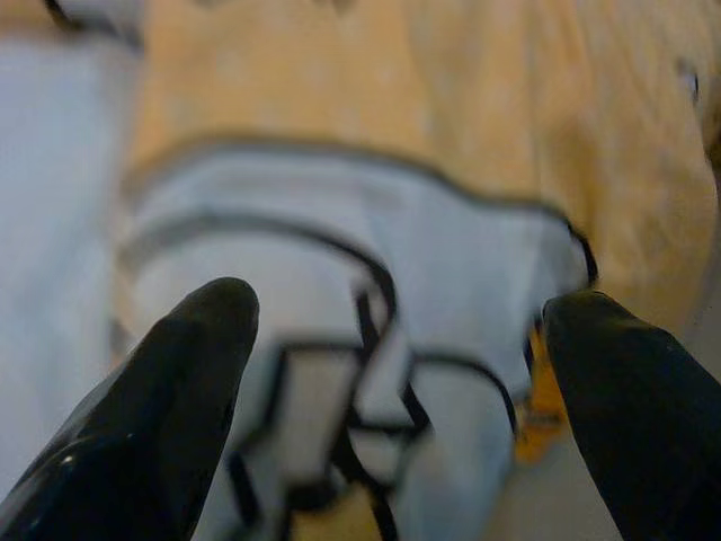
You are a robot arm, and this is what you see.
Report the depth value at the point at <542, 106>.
The point at <542, 106> sits about 8.5 inches away.
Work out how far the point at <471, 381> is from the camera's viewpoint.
7.1 inches or so.
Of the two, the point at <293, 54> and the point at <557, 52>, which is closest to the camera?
The nearer one is the point at <293, 54>.
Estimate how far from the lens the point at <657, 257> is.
The point at <657, 257> sits about 10.7 inches away.
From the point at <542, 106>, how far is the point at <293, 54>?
~4.7 inches
